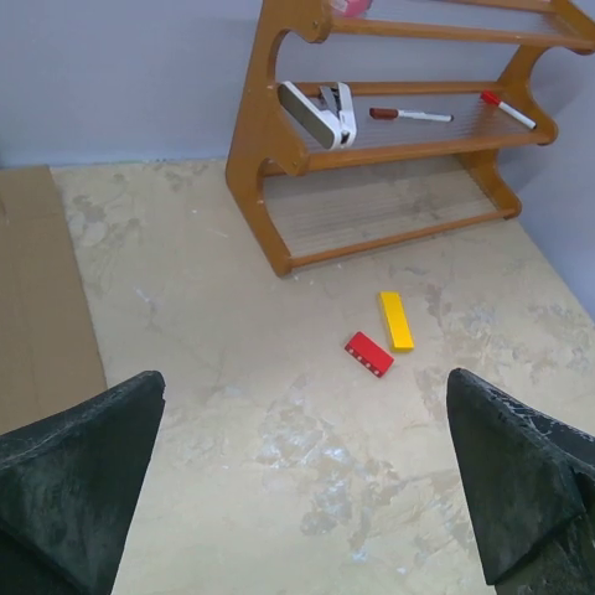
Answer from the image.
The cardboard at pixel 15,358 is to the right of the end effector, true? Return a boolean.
False
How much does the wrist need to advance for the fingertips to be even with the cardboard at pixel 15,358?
19.6 centimetres
